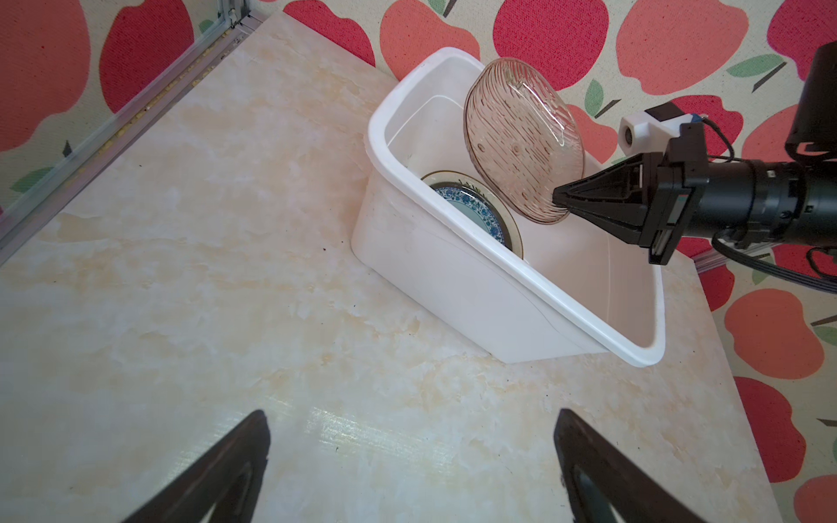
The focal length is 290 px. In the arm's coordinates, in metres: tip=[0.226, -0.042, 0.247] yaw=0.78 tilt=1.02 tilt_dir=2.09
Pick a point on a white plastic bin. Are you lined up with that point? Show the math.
White plastic bin: pixel (594, 276)
Spot straight below the gripper: (315, 427)
Error right in the picture ≈ 0.319 m
Error up in the picture ≈ 0.160 m
Picture right, in the arm's axes = (cos(yaw), sin(yaw)) = (cos(0.78), sin(0.78)) = (0.711, 0.703)
Picture up, in the arm's axes = (-sin(yaw), cos(yaw)) = (-0.703, 0.711)
Move = error right * picture right + error up * picture up = 0.319 * (0.711, 0.703) + 0.160 * (-0.703, 0.711) = (0.114, 0.338) m
New position = tip + move = (0.226, -0.042) + (0.114, 0.338) = (0.340, 0.296) m
Distance to move = sqrt(0.114^2 + 0.338^2) = 0.357 m
Lined up (within 0.02 m)? 0.357 >= 0.02, so no
